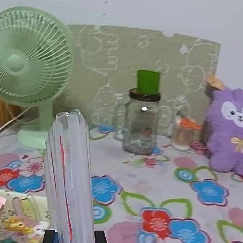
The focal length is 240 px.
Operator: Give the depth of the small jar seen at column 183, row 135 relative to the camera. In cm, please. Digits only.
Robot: 58.3
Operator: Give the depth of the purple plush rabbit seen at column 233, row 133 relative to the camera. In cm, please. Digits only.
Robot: 51.5
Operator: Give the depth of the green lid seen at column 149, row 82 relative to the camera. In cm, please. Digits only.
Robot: 50.6
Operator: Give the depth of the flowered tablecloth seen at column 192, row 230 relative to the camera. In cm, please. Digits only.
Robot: 33.8
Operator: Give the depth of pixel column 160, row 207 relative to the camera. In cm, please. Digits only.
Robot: 38.2
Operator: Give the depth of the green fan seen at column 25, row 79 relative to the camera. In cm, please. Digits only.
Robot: 43.4
